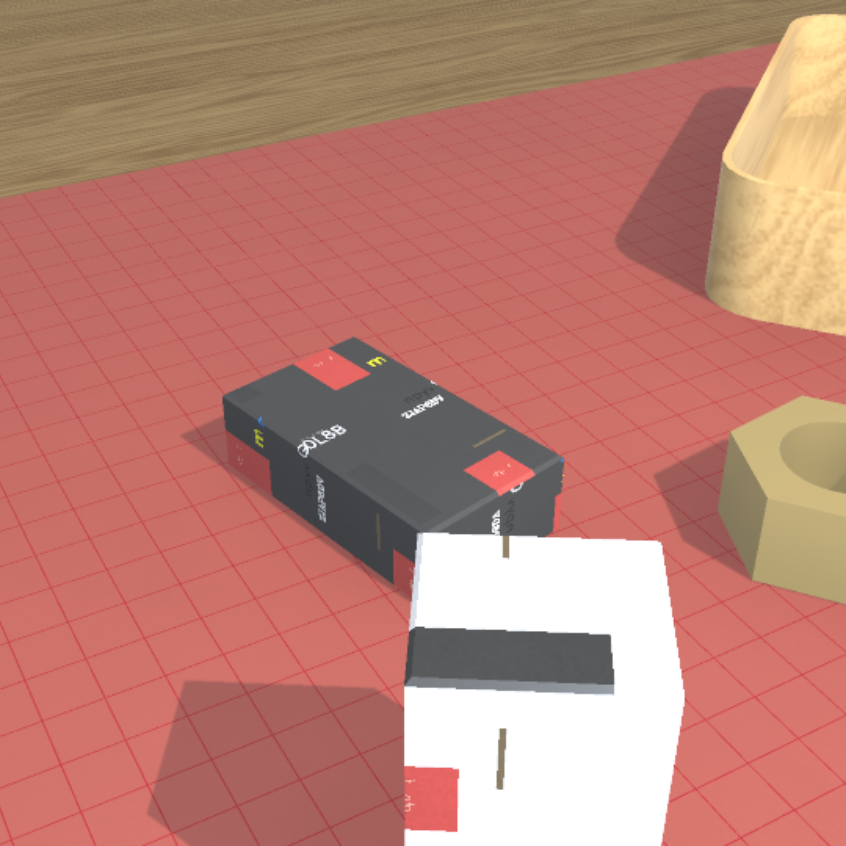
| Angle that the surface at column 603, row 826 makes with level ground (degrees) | 90 |
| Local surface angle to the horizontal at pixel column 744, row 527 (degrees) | 90 |
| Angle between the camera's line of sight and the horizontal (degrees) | 34 |
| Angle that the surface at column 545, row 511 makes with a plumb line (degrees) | 0 |
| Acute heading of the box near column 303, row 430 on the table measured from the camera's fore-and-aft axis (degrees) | 43 |
